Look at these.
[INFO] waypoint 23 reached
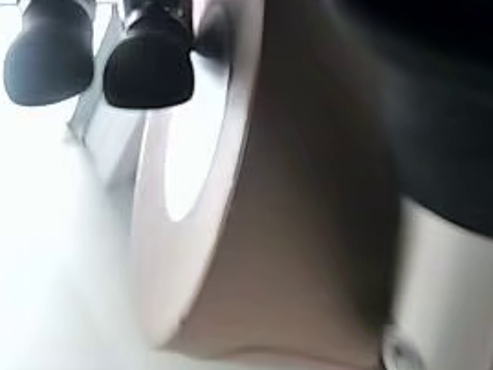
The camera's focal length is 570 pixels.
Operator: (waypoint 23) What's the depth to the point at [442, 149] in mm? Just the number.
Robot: 64
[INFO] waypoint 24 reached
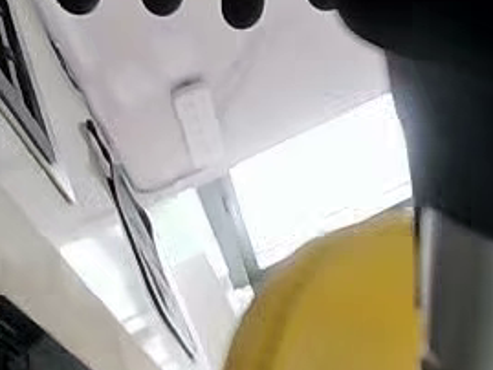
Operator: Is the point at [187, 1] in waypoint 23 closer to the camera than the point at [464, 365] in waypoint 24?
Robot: Nope
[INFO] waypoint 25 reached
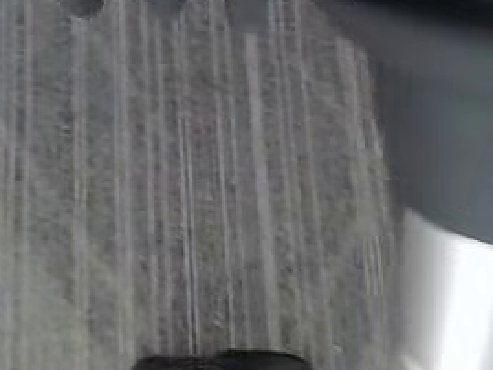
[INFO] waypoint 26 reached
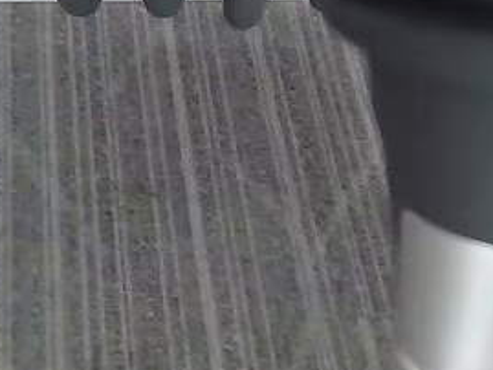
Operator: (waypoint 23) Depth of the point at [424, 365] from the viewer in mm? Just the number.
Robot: 91
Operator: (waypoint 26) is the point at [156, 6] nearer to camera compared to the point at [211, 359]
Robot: Yep
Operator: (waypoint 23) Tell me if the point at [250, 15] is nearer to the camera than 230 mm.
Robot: Yep
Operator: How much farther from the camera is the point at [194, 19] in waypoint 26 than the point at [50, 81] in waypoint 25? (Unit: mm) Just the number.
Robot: 96
